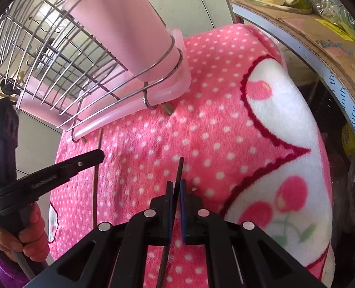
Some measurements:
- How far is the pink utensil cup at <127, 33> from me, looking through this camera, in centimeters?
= 8.9
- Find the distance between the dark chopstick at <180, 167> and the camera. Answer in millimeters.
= 138
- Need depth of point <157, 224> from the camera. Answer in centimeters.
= 7.2
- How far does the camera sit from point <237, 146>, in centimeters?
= 12.4
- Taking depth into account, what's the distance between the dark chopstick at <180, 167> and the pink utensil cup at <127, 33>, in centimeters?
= 13.1
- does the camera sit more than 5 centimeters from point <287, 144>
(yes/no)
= yes
